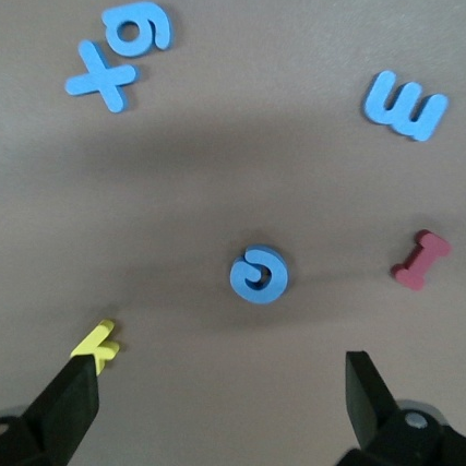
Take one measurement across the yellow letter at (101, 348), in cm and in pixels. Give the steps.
True size: about 2.2 cm
Endpoints: (87, 335), (113, 359)
Apparent size = sqrt((113 - 87)^2 + (359 - 335)^2) = 35 px
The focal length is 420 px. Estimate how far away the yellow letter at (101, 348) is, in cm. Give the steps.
Distance = focal length * true size / apparent size = 420 * 2.2 / 35 = 26.4 cm
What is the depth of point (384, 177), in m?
0.226
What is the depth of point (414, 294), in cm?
24.1
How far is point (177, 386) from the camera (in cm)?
27.0
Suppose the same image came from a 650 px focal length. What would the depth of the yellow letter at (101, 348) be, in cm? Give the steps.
Distance = focal length * true size / apparent size = 650 * 2.2 / 35 = 40.9 cm
